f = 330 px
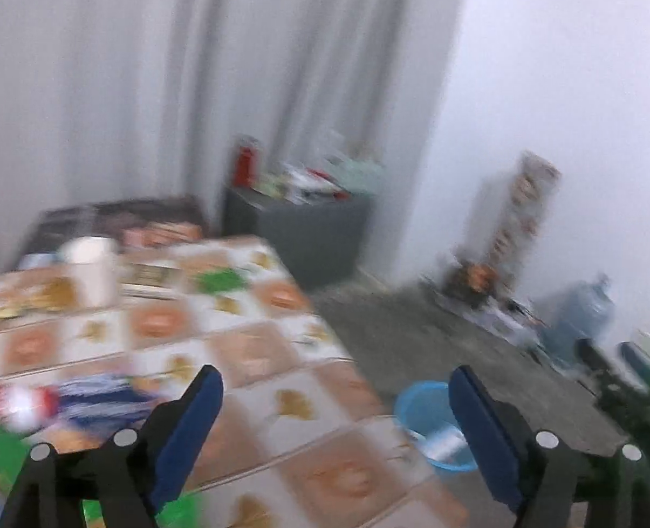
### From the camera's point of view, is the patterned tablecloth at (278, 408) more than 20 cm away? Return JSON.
{"value": true}

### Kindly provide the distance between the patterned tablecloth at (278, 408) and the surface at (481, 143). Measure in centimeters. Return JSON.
{"value_cm": 158}

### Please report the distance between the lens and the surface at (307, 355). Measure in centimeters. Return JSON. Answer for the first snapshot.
{"value_cm": 42}

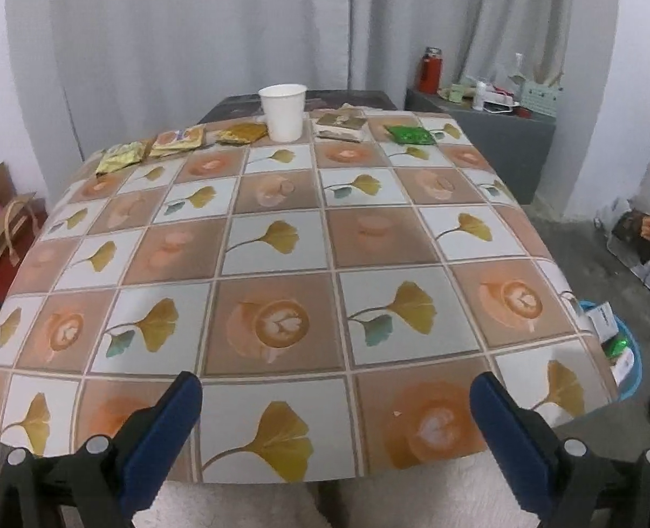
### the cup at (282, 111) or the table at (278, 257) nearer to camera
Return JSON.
{"value": "table"}

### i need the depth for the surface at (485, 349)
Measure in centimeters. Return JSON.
{"value_cm": 21}

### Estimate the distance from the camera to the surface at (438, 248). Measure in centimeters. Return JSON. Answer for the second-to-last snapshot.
{"value_cm": 167}

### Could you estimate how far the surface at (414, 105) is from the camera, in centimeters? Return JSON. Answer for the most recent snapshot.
{"value_cm": 112}

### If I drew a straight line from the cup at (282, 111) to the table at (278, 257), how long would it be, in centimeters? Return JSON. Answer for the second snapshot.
{"value_cm": 28}

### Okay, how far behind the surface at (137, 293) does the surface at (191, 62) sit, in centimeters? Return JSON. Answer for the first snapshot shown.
{"value_cm": 40}

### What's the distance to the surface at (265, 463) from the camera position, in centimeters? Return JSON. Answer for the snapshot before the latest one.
{"value_cm": 27}

